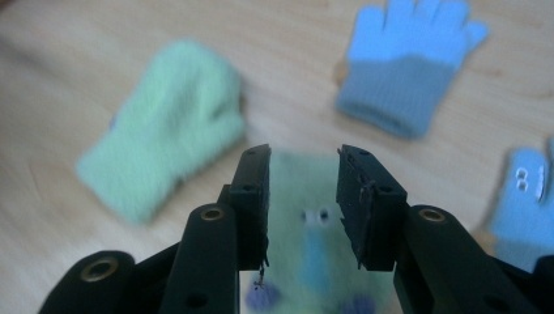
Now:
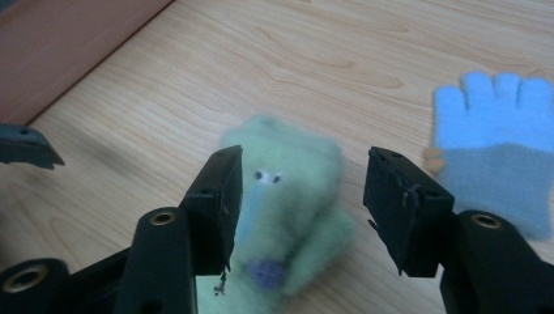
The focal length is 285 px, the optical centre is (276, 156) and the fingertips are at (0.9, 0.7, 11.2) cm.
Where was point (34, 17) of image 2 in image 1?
out of view
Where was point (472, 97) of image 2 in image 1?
[391, 16]
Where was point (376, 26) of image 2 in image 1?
out of view
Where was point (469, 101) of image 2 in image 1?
[387, 20]
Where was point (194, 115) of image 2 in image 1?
[123, 31]
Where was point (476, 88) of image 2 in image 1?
[397, 8]
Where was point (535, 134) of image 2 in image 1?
[439, 48]
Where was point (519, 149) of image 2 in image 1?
[421, 61]
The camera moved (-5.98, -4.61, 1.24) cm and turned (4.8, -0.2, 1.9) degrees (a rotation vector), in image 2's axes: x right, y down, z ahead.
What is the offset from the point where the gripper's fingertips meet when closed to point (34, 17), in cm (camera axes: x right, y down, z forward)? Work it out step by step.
Same point in image 1: out of view, so can't triangulate
Estimated depth ≈ 19.7 cm
Right of the camera ≈ -16.9 cm
Down from the camera ≈ -9.7 cm
Offset = (right, down, depth) - fingertips = (-16.9, -9.7, 19.7) - (0.9, 0.7, 11.2) = (-17.8, -10.4, 8.5) cm
Would the fingertips close on that exact spot? no
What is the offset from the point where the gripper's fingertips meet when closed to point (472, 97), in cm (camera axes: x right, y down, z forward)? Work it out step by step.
Same point in image 1: (391, 16)
Lens distortion: small
With the camera's turn undone = (391, 16) rotated by (-4.8, 0.2, -1.9) degrees = (384, 41)
Shift in x = 384 - 472 = -88 px
Pixels from centre = 384 - 276 = 108 px
Depth = (focal length · move right - pixels from centre · move ahead) / shift = (285 · (-5.98) - 108 · 1.24) / (-88) = (-1704.3 - 133.92) / (-88) = -1838.22 / (-88) = 20.9 cm
Right of the camera = (x - centre x) · depth / focal length = (472 - 276) · 20.9 / 285 = 14.4 cm
Down from the camera = (y - centre y) · depth / focal length = (97 - 156) · 20.9 / 285 = -4.3 cm
Offset = (right, down, depth) - fingertips = (14.4, -4.3, 20.9) - (0.9, 0.7, 11.2) = (13.5, -5.0, 9.7) cm
Would the fingertips close on that exact spot? no
